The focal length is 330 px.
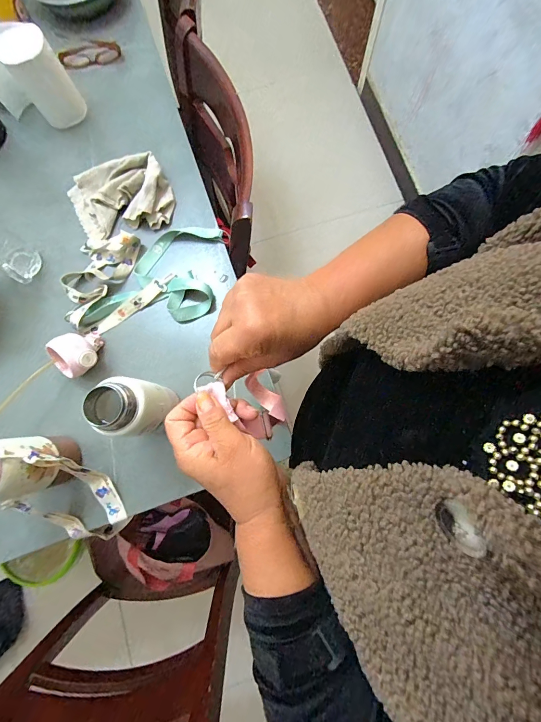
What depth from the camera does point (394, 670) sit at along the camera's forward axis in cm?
16.8

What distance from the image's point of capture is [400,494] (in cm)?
17.2

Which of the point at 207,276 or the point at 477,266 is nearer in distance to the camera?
the point at 477,266

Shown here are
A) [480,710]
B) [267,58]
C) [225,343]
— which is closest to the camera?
[480,710]

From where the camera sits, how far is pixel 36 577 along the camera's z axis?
3.370 ft

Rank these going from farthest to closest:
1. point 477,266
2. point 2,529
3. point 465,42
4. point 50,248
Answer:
point 465,42, point 50,248, point 2,529, point 477,266

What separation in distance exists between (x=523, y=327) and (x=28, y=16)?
3.539ft

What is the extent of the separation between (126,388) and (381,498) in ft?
1.14

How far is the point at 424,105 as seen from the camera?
117.1 centimetres

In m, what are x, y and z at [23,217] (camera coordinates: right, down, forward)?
(-0.484, -0.282, 0.652)

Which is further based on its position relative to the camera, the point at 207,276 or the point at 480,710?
the point at 207,276

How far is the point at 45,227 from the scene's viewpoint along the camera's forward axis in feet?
2.11

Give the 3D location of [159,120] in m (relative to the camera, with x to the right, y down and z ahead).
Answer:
(-0.228, -0.497, 0.675)

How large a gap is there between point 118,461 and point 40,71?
0.69 metres

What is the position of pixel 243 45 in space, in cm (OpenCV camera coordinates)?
(-13.0, -151.3, 155.1)

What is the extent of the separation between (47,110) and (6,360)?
48.7cm

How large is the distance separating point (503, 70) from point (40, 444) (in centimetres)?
143.3

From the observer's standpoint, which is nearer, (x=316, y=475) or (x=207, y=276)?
(x=316, y=475)

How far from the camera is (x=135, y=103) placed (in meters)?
0.68

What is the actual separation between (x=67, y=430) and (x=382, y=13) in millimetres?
1683

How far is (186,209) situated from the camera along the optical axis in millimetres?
640

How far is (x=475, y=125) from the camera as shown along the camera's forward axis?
3.434 ft

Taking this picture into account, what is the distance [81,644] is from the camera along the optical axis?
1153mm
